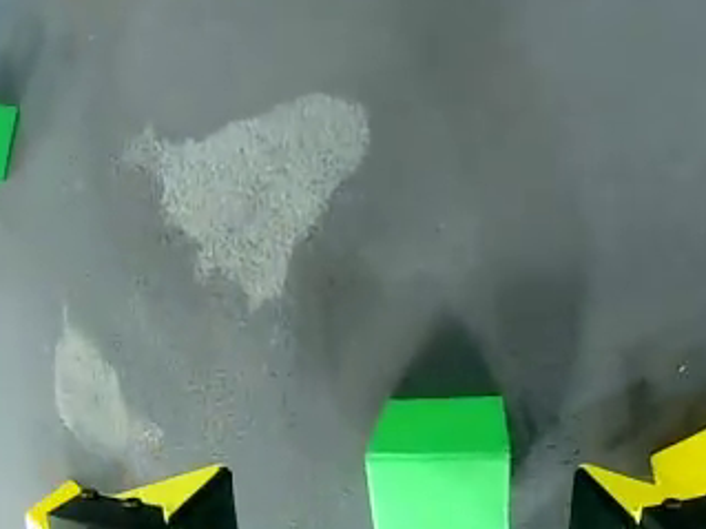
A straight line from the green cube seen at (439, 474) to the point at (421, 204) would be 5.9 cm long.
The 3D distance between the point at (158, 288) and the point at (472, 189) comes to 9.1 cm.
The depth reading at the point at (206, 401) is 13.0 cm.
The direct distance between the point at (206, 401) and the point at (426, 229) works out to 8.0 cm.
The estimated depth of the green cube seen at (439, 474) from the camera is 8.2 cm.
